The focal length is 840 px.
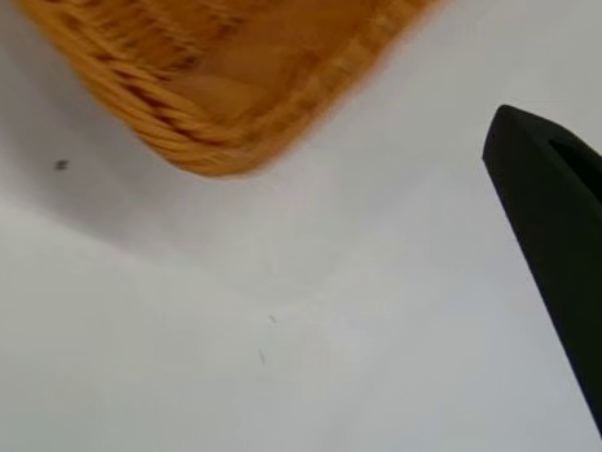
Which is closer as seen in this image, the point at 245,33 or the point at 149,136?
the point at 149,136

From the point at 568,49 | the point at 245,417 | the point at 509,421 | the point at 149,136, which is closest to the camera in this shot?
the point at 149,136

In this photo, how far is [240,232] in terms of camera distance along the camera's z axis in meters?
0.36

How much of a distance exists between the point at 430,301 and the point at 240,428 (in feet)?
0.34

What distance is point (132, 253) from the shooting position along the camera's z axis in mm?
336

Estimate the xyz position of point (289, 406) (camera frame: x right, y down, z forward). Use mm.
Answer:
(-7, 74, 358)

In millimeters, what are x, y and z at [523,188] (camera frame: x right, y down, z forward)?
(29, -5, 121)

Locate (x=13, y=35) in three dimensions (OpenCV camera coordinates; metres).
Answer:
(-0.117, -0.078, 0.323)

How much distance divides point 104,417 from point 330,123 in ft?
0.53

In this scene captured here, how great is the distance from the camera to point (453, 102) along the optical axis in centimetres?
41.0

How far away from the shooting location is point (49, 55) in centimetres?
32.9

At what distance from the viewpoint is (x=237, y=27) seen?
36.1 cm

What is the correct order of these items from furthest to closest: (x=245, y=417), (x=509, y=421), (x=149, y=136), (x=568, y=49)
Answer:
(x=568, y=49) → (x=509, y=421) → (x=245, y=417) → (x=149, y=136)

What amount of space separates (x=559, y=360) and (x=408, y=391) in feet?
0.26

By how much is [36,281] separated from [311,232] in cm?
12.1

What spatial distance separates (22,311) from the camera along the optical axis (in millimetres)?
314

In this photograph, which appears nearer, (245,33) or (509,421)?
(245,33)

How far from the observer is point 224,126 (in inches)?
10.52

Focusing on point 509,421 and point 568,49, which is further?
point 568,49

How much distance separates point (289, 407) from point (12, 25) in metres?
0.20

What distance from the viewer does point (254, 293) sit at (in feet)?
1.17

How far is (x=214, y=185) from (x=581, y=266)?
0.844 feet

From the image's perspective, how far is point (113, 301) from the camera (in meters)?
0.33
